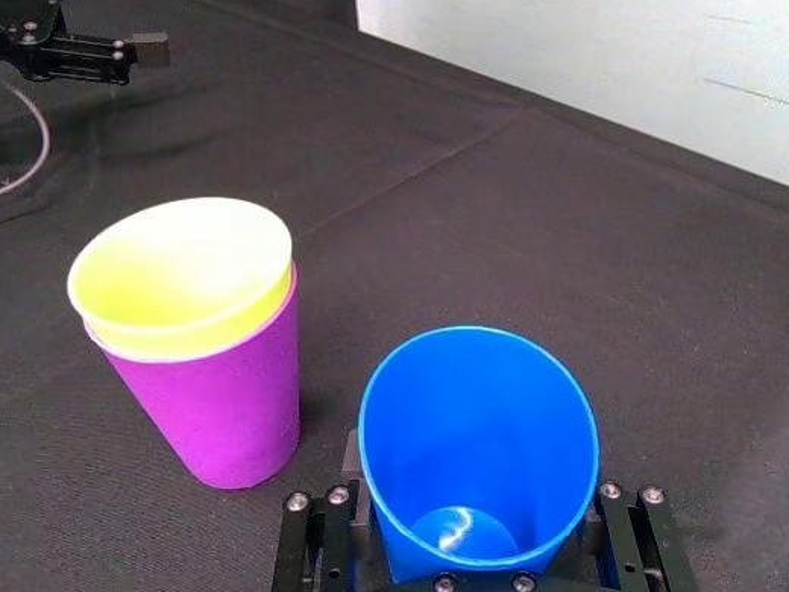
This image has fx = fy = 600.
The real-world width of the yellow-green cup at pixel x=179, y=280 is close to 5.9 centimeters.
